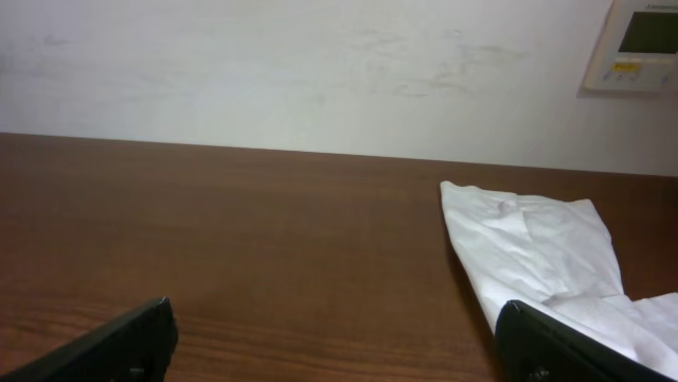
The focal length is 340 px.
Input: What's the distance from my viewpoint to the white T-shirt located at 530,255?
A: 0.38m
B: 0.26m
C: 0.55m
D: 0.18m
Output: A
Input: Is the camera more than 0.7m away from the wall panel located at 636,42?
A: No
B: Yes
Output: A
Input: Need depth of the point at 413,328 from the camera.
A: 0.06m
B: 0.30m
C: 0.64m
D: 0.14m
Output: B
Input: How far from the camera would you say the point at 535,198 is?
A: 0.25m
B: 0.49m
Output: B
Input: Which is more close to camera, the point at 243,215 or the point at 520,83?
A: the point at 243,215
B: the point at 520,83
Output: A
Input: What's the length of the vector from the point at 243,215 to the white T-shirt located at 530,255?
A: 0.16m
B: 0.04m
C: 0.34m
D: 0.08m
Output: C
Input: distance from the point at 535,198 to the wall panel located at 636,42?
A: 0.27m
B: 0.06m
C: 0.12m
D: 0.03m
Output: A
